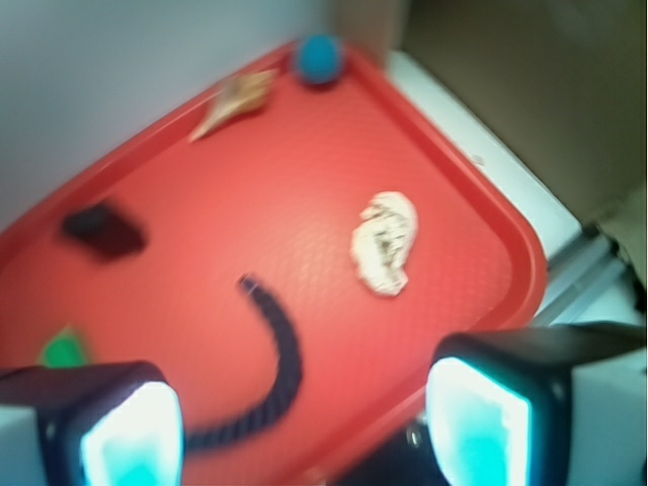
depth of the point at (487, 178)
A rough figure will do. Approximately 0.24 m.
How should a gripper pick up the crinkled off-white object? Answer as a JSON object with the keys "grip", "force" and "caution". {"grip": "close the fingers on both sides across its narrower direction", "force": "light", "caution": "its surface is uneven and it may be fragile, so close slowly and check the hold before lifting"}
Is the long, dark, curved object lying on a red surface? Yes, it is.
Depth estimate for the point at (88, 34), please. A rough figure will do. Approximately 0.21 m.
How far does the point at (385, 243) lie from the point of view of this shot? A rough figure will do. Approximately 0.24 m.
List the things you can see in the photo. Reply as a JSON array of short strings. ["red tray", "blue ball-like object", "tan pointed shell-like object", "small black block-like object", "crinkled off-white object", "dark curved rope-like object", "small green object", "two gripper fingers with glowing cyan pads"]
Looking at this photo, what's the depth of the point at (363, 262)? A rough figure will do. Approximately 0.24 m.
